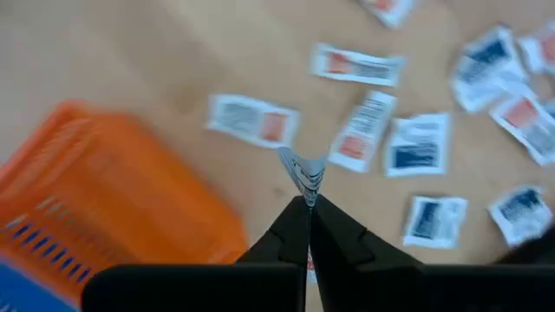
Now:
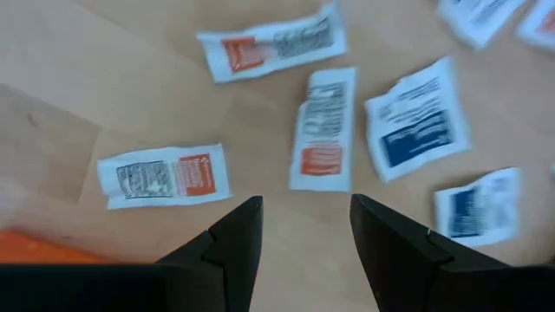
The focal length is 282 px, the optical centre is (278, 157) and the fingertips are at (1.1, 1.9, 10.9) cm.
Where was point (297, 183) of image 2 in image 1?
[333, 157]
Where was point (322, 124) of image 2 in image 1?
[363, 123]
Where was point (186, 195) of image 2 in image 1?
[260, 138]
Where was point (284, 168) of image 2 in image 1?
[328, 143]
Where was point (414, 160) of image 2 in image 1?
[408, 169]
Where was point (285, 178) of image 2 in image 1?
[327, 151]
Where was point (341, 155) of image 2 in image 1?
[367, 148]
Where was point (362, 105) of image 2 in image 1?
[392, 121]
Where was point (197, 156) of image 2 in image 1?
[279, 115]
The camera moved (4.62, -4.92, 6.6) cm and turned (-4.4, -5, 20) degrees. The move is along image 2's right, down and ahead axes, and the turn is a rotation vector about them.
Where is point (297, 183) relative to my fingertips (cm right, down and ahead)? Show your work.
Match in image 1: (333, 157)
Lens distortion: small
Without the rotation = (333, 157) rotated by (4.4, 5, -20) degrees = (352, 112)
Disparity in y = 112 - 183 = -71 px
Pixels from centre = 112 - 157 = -45 px
Depth = (focal length * move down - pixels from centre * move ahead) / disparity = (282 * (-4.92) - (-45) * 6.6) / (-71) = (-1387.44 - (-297)) / (-71) = -1090.44 / (-71) = 15.4 cm
Right of the camera = (x - centre x) * depth / focal length = (297 - 278) * 15.4 / 282 = 1.0 cm
Down from the camera = (y - centre y) * depth / focal length = (183 - 157) * 15.4 / 282 = 1.4 cm
Offset = (right, down, depth) - fingertips = (1.0, 1.4, 15.4) - (1.1, 1.9, 10.9) = (-0.1, -0.5, 4.5) cm
Between the fingers? no
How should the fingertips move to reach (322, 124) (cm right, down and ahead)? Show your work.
Match in image 1: (363, 123)
Lens distortion: small
Without the rotation = (363, 123) rotated by (4.4, 5, -20) degrees = (370, 67)
Disparity in y = 67 - 124 = -57 px
Pixels from centre = 67 - 157 = -90 px
Depth = (focal length * move down - pixels from centre * move ahead) / disparity = (282 * (-4.92) - (-90) * 6.6) / (-57) = (-1387.44 - (-594)) / (-57) = -793.44 / (-57) = 13.9 cm
Right of the camera = (x - centre x) * depth / focal length = (322 - 278) * 13.9 / 282 = 2.2 cm
Down from the camera = (y - centre y) * depth / focal length = (124 - 157) * 13.9 / 282 = -1.6 cm
Offset = (right, down, depth) - fingertips = (2.2, -1.6, 13.9) - (1.1, 1.9, 10.9) = (1.1, -3.5, 3.0) cm
Between the fingers? no
